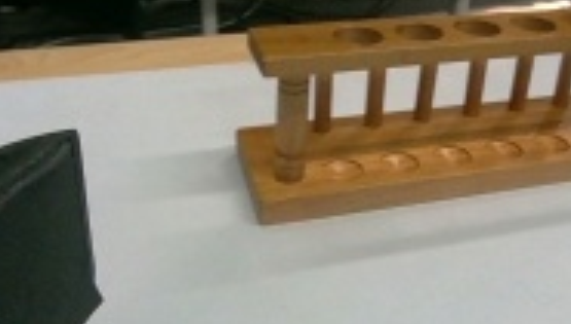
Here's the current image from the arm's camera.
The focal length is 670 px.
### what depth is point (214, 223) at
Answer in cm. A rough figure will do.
32 cm or so.

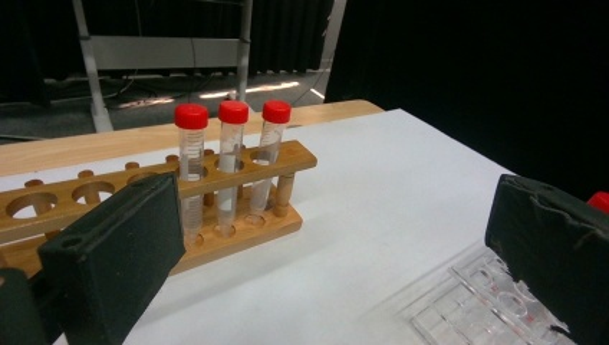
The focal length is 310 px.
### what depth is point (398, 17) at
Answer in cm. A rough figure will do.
134 cm or so.

